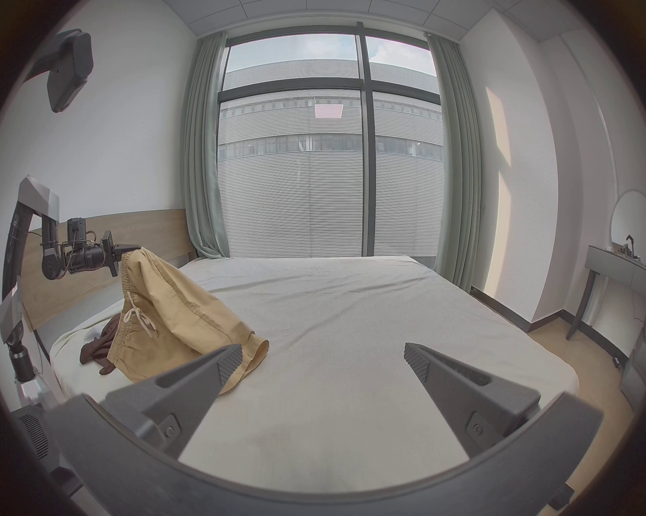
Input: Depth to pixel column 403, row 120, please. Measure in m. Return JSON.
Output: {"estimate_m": 1.24}
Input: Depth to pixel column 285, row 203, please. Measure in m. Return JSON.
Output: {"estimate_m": 1.50}
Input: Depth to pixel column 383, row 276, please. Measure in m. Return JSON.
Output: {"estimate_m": 1.02}
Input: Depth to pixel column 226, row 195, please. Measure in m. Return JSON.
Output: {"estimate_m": 1.44}
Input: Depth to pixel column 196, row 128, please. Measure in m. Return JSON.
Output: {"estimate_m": 1.08}
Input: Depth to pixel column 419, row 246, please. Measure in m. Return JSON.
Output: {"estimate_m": 1.50}
